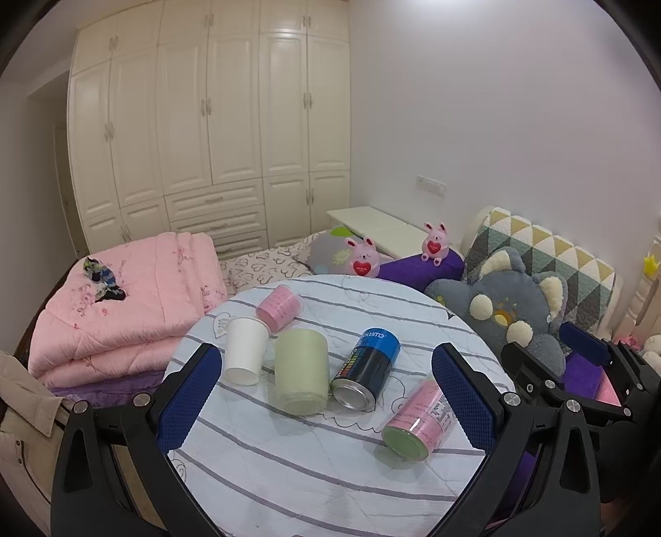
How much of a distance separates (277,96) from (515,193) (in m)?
1.72

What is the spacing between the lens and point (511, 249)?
0.77m

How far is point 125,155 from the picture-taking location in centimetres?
127.7

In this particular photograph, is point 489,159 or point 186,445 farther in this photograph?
point 489,159

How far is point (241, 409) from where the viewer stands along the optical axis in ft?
0.98

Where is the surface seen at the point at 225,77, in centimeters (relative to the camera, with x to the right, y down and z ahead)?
(-72.5, -141.4, 134.6)

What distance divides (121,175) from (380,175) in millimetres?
1969

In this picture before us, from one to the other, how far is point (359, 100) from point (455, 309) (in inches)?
69.50

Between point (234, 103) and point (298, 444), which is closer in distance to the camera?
point (298, 444)

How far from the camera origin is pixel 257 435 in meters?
0.27

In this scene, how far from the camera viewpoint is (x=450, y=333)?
1.387ft

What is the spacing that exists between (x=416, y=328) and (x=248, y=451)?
34.5 centimetres

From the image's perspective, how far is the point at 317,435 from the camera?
0.27 meters

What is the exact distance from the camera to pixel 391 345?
13.34 inches

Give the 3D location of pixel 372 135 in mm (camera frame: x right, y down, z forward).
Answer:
(365, -1040, 1721)

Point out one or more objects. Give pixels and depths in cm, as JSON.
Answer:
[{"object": "white cup", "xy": [245, 351], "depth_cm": 33.3}, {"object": "striped round table", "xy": [314, 475], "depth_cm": 22.1}]

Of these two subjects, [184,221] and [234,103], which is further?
[184,221]

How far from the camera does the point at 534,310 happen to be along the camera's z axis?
60.6cm
